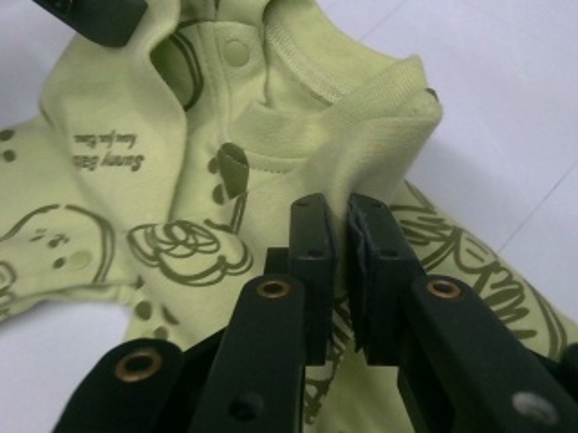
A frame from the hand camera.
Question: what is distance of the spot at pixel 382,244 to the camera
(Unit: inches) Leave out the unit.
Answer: 2.9

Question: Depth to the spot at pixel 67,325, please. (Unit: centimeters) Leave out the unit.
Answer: 17.1

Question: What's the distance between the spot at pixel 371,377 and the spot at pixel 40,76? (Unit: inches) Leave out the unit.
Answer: 9.7

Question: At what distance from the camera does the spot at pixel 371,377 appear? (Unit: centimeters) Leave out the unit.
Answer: 10.0

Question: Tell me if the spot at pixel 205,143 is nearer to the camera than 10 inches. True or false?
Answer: True.

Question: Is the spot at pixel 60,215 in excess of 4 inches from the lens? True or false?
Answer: True.

